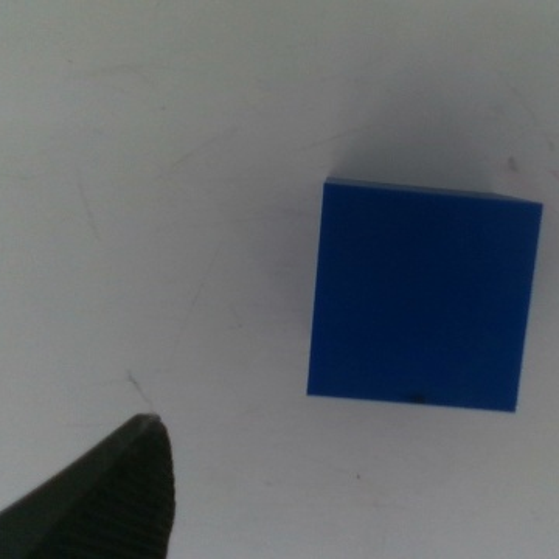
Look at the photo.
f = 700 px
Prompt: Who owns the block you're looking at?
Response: I can't tell who owns it from this photo.

Prompt: Am I right that the blue cube located at 424,295 is wider than 2 cm? Reply YES or NO.
Response: YES.

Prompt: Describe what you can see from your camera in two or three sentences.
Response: A dark blue block sits on a pale, scuffed surface, on the right side of the view. A dark, ridged object, probably part of my gripper, pokes in from the bottom left corner. The rest of the surface is empty apart from small marks and scratches.

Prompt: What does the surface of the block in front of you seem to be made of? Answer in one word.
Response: Plastic

